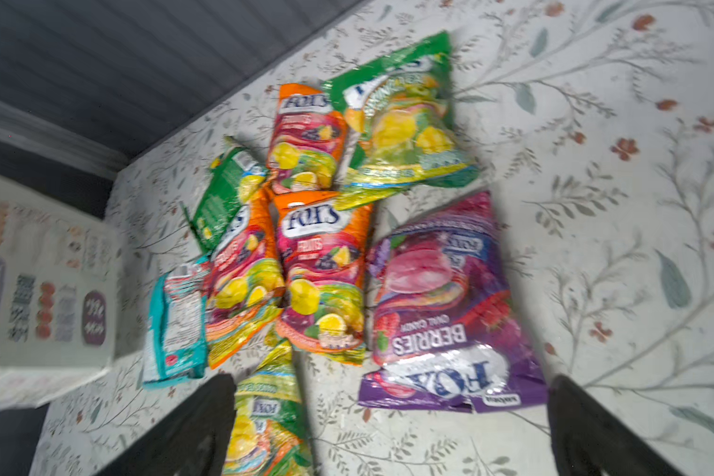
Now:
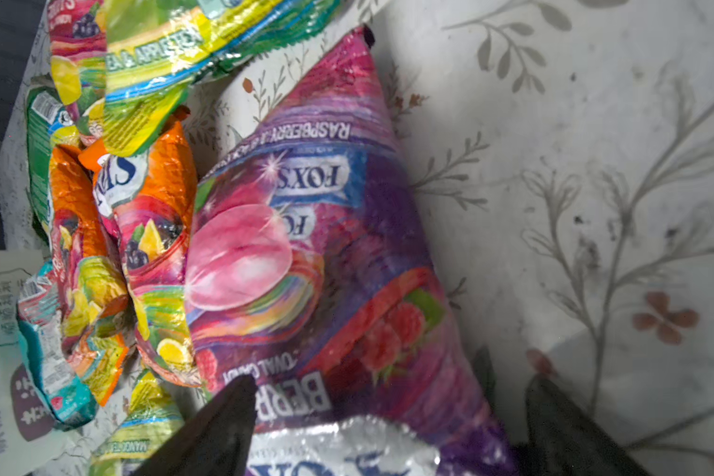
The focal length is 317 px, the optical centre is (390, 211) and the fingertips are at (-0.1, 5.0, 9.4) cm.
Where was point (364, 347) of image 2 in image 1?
[485, 315]
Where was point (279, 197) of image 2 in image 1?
[447, 249]
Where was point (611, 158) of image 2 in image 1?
[585, 268]
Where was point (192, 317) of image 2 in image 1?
[387, 296]
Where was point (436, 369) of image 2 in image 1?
[513, 330]
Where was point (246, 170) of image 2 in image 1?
[428, 235]
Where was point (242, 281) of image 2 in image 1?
[424, 282]
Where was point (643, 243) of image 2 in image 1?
[594, 302]
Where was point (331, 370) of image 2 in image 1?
[467, 323]
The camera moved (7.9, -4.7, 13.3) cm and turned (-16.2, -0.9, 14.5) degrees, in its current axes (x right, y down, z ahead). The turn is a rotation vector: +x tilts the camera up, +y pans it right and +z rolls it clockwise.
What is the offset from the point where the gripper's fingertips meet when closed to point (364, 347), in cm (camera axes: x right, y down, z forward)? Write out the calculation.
Match in image 1: (485, 315)
Lens distortion: small
With the camera's turn undone = (485, 315) rotated by (16.2, 0.9, -14.5) degrees = (498, 197)
Shift in y = 197 − 347 = -150 px
Pixels from centre = 197 − 211 = -14 px
Depth = (focal length × move down − pixels from centre × move ahead) / shift = (317 × (-4.7) − (-14) × 13.3) / (-150) = (-1489.9 − (-186.2)) / (-150) = -1303.7 / (-150) = 8.7 cm
Right of the camera ≈ -0.7 cm
Down from the camera ≈ 3.5 cm
Offset = (right, down, depth) − fingertips = (-0.7, 3.5, 8.7) − (-0.1, 5.0, 9.4) = (-0.6, -1.5, -0.7) cm
Between the fingers? maybe
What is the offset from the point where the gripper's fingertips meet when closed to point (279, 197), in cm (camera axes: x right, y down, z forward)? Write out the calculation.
Match in image 1: (447, 249)
Lens distortion: small
With the camera's turn undone = (447, 249) rotated by (16.2, 0.9, -14.5) degrees = (449, 143)
Shift in x = 449 − 279 = 170 px
Pixels from centre = 449 − 390 = 59 px
Depth = (focal length × move right − pixels from centre × move ahead) / shift = (317 × 7.9 − 59 × 13.3) / 170 = (2504.3 − 784.7) / 170 = 1719.6 / 170 = 10.1 cm
Right of the camera = (x − centre x) × depth / focal length = (279 − 390) × 10.1 / 317 = -3.5 cm
Down from the camera = (y − centre y) × depth / focal length = (197 − 211) × 10.1 / 317 = -0.4 cm
Offset = (right, down, depth) − fingertips = (-3.5, -0.4, 10.1) − (-0.1, 5.0, 9.4) = (-3.4, -5.4, 0.7) cm
Between the fingers? no
